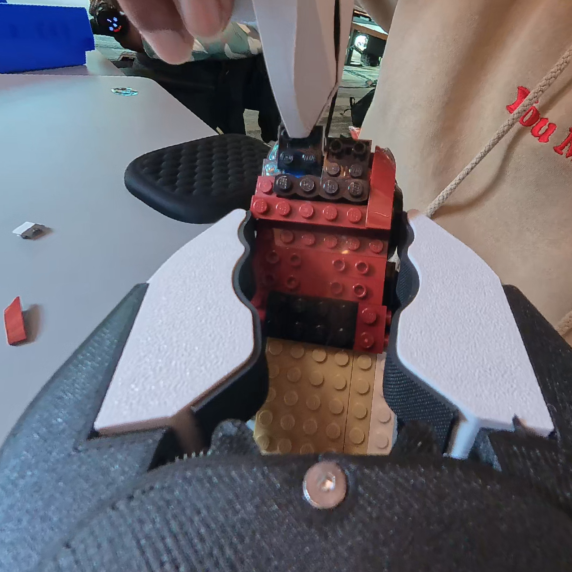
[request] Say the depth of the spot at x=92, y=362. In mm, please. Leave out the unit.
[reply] 78
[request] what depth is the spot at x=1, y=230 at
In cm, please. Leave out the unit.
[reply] 29.6
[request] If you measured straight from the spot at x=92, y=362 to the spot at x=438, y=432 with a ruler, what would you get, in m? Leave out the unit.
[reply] 0.068
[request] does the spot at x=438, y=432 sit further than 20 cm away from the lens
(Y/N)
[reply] N
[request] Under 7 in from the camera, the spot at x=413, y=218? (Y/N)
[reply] Y
